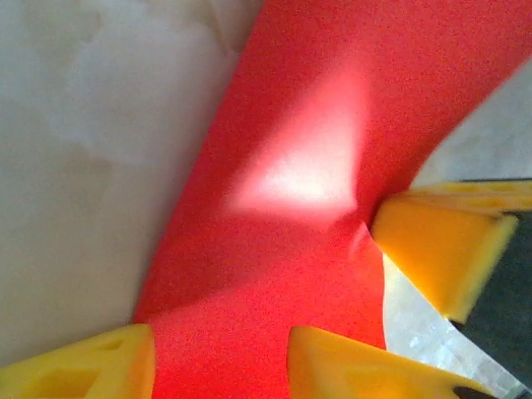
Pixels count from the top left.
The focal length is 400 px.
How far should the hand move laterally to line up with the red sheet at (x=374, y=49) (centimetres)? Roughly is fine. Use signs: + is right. 4
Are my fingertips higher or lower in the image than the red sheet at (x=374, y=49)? lower
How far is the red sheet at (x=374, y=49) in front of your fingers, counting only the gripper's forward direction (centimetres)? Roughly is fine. 4
